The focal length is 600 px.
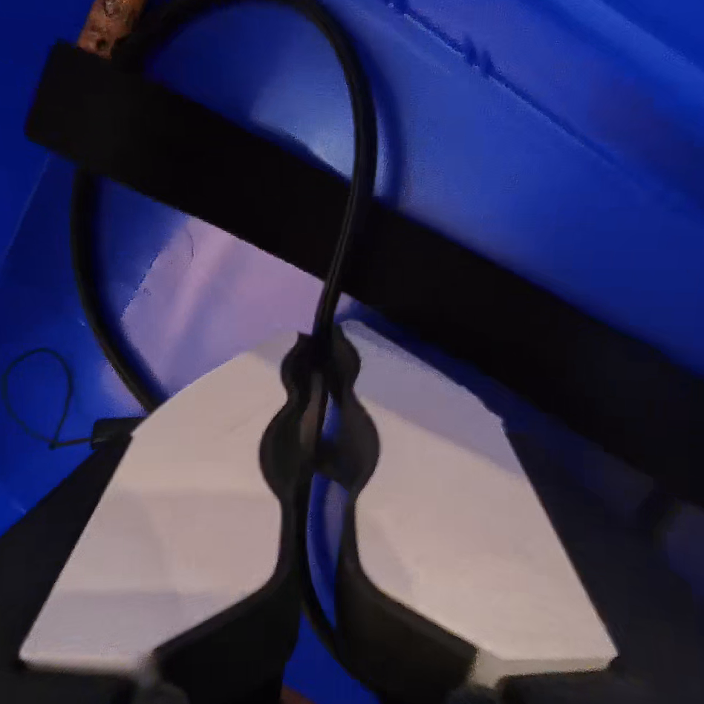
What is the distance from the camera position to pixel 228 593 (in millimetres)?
67

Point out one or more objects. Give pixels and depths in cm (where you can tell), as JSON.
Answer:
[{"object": "thin black cable", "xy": [365, 151]}, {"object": "black strap", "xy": [457, 285], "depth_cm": 13.3}]

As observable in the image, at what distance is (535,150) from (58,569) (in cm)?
11.7

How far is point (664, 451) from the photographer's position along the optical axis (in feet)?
0.411

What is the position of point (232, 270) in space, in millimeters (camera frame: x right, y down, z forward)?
(-32, -20, 154)

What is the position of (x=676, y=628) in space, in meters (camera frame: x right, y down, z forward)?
(0.035, 0.031, 0.066)

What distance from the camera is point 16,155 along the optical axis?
0.156 meters

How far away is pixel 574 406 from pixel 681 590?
61 mm

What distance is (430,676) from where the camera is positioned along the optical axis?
6.6cm

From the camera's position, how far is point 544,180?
13.0cm

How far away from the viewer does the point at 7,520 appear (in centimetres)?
18.3

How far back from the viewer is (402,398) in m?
0.102

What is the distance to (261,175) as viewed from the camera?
0.141 m
